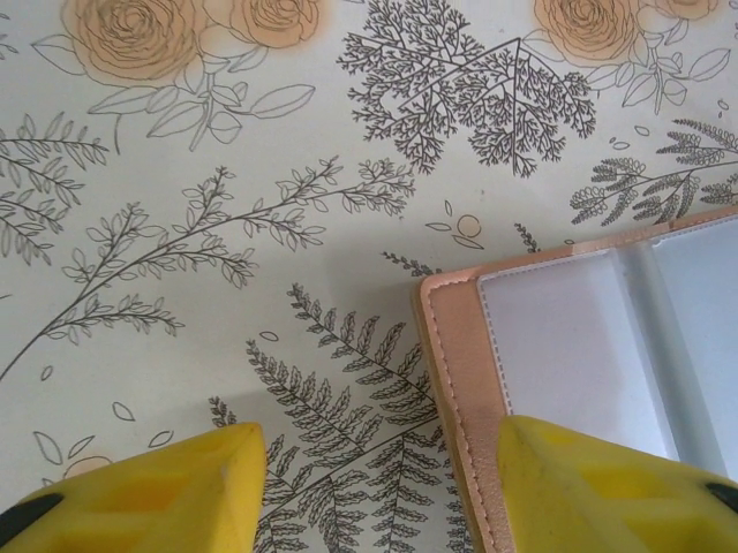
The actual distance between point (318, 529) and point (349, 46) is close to 14.3 cm.
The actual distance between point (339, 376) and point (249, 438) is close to 4.7 cm.
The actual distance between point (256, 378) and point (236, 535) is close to 5.2 cm.
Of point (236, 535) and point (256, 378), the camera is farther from point (256, 378).
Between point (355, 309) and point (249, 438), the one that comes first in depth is point (249, 438).
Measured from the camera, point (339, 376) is 12.8 cm away.
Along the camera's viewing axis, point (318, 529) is 12.2 cm out.
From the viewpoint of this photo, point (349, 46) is 14.1 cm away.
